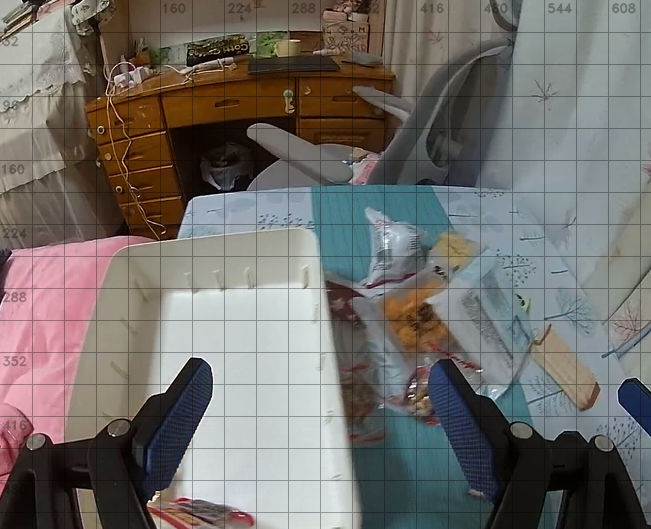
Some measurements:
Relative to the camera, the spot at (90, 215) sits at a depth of 43.4 inches.
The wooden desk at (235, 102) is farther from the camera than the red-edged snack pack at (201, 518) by 32.0 inches.
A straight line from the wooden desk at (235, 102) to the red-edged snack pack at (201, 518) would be 44.6 inches long.
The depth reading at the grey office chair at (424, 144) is 22.1 inches.
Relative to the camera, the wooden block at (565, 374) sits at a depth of 12.0 inches.
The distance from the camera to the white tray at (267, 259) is 14.6 inches.
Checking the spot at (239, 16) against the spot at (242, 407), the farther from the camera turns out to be the spot at (239, 16).
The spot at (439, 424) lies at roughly 11.3 inches from the camera.
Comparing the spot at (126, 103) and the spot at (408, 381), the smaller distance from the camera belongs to the spot at (408, 381).
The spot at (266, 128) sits 23.3 inches from the camera.
